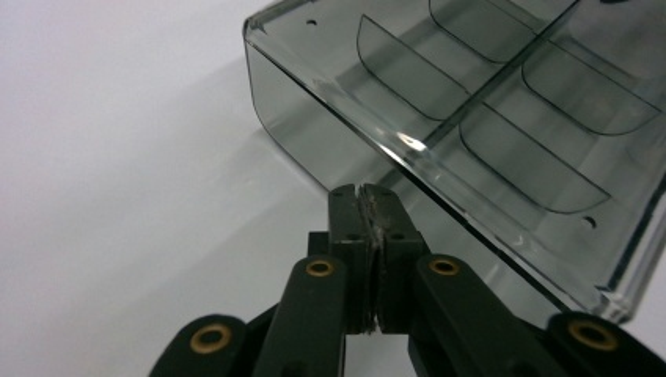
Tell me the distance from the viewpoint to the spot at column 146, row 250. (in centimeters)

11.6 cm

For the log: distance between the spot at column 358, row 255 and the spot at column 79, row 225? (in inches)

4.1 in

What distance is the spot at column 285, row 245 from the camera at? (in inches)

4.8 in

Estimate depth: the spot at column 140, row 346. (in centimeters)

10.3 cm

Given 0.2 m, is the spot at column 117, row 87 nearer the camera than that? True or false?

True

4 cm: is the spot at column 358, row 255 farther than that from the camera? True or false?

True

